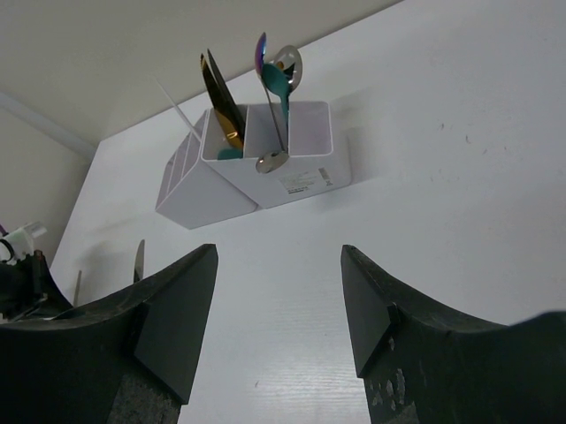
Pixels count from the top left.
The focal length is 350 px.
**Give the depth of the iridescent spoon at (x=262, y=55) relative to the camera. [millimeters]**
427

**Distance of the spot at (x=196, y=326) from camera < 210 mm? Write 1 for yes and 0 for no.**
1

**How far is the spot at (x=384, y=167) from me, looking through this camera? [millimeters]**
448

